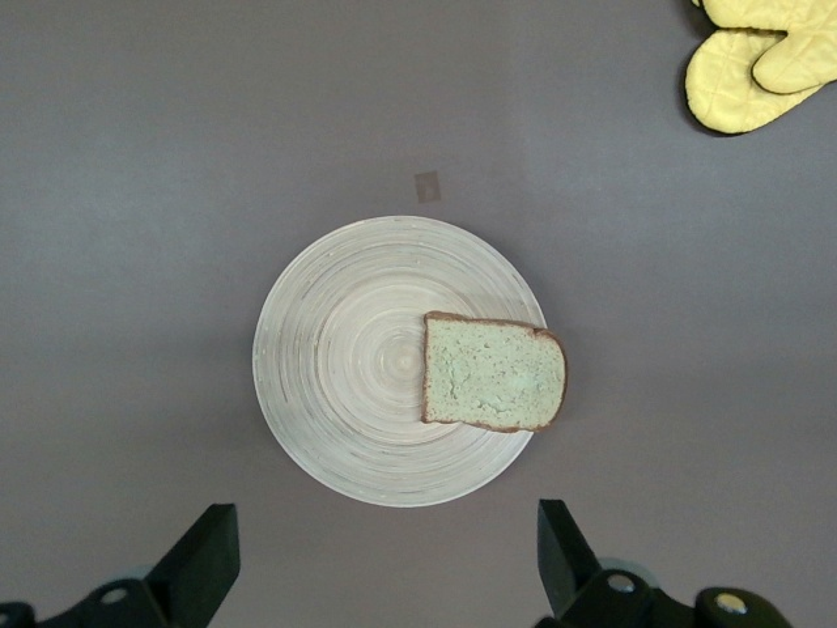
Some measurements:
Relative to the gripper's current aim, how far over and up or down is the plate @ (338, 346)?
Left 0.080 meters, up 0.001 meters.

lateral delta fingertips to the bread @ (495, 373)
Right 0.081 meters.

How far in front of the end effector tip, along its axis, is the bread @ (495, 373)?
0.338 meters.

Determine the axial distance between the fingertips and the plate.
0.377 meters.

